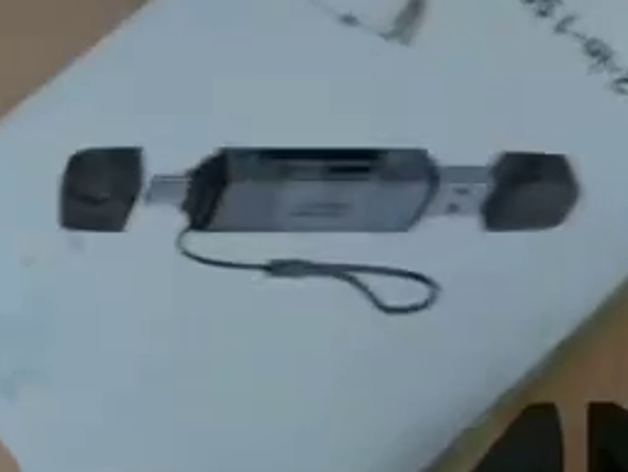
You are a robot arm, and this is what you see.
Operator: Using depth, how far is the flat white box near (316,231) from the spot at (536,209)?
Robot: about 33 mm
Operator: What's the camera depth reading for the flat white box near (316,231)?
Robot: about 121 mm
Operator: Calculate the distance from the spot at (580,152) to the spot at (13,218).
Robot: about 87 mm
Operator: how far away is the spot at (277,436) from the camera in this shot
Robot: about 119 mm
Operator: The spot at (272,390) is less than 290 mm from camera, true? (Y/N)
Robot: Y
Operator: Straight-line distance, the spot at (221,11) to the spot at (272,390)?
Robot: about 61 mm
